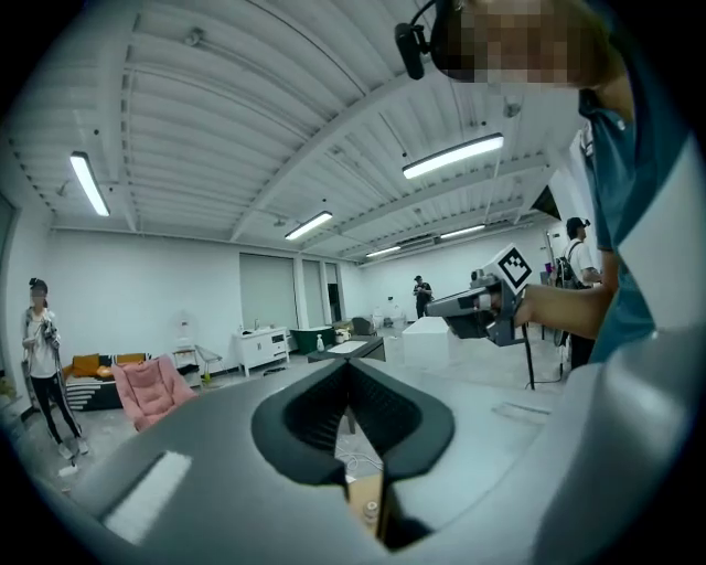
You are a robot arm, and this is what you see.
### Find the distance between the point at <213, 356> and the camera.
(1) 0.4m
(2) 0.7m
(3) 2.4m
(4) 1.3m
3

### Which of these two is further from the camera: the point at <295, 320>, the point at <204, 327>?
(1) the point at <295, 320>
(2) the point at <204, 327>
1

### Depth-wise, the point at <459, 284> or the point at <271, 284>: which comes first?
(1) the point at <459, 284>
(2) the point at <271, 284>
2

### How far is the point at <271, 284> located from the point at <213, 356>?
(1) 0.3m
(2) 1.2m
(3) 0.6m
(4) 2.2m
4

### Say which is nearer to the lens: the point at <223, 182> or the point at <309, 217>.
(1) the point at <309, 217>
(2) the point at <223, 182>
2

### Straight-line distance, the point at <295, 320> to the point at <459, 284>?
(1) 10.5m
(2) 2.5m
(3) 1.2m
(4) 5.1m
4

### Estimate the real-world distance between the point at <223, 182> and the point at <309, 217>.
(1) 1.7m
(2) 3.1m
1

